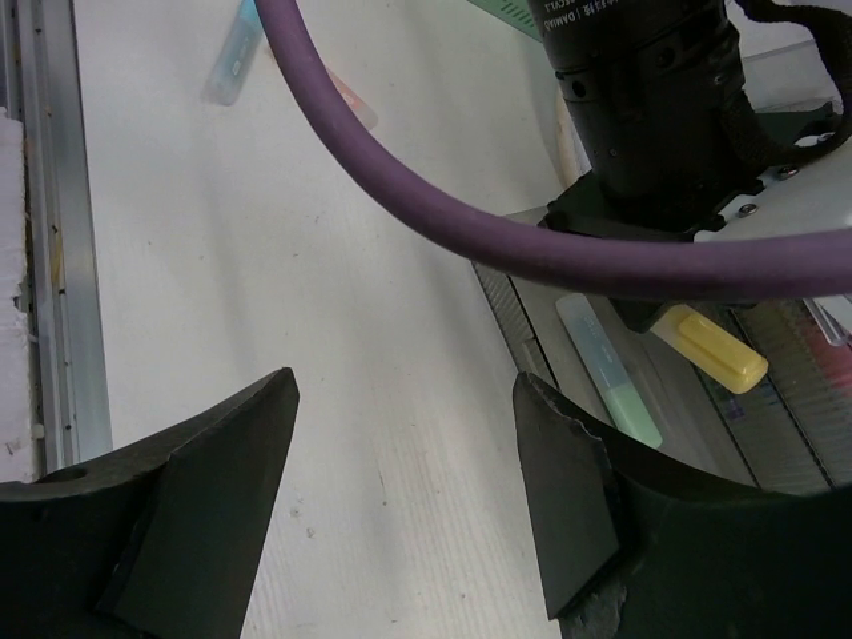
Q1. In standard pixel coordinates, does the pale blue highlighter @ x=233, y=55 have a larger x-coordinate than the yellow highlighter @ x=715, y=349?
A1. No

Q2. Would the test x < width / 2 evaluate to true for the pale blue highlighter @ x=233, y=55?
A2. Yes

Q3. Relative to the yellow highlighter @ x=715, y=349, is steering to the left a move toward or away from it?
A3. Away from

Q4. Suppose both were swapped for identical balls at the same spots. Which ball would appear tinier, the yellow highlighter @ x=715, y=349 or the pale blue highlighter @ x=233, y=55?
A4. The pale blue highlighter

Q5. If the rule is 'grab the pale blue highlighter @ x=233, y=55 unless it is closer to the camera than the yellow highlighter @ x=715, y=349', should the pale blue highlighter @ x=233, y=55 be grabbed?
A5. Yes

